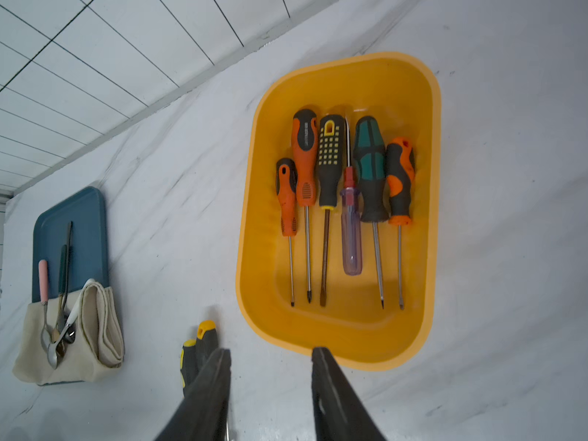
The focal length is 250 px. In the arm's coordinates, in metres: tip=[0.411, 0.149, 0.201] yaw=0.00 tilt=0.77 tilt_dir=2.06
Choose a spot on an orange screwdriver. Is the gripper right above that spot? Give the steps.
Orange screwdriver: at (304, 152)
Spot straight below the gripper: (344, 306)
Gap right in the image ≈ -0.029 m
Gap up in the image ≈ 0.151 m
Image right, in the arm's axes = (cos(yaw), sin(yaw)) = (cos(0.00), sin(0.00)) = (1.000, 0.000)
Image up, in the arm's axes = (-sin(yaw), cos(yaw)) = (0.000, 1.000)
Move = gap right × image right + gap up × image up = -0.029 × (1.000, 0.000) + 0.151 × (0.000, 1.000) = (-0.029, 0.151) m
Target = tip + move = (0.411, 0.149) + (-0.029, 0.151) = (0.382, 0.300) m
Distance to move = √((-0.029)² + 0.151²) = 0.154 m
Lined up (within 0.02 m)? 0.154 ≥ 0.02, so no
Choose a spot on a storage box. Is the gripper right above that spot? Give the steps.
Storage box: at (347, 328)
Spot straight below the gripper: (344, 306)
Gap right in the image ≈ 0.003 m
Gap up in the image ≈ -0.019 m
Image right, in the arm's axes = (cos(yaw), sin(yaw)) = (cos(0.00), sin(0.00)) = (1.000, 0.000)
Image up, in the arm's axes = (-sin(yaw), cos(yaw)) = (0.000, 1.000)
Move = gap right × image right + gap up × image up = 0.003 × (1.000, 0.000) + (-0.019) × (0.000, 1.000) = (0.003, -0.019) m
Target = tip + move = (0.411, 0.149) + (0.003, -0.019) = (0.414, 0.130) m
Distance to move = √(0.003² + (-0.019)²) = 0.019 m
Lined up (within 0.02 m)? 0.019 < 0.02, so yes
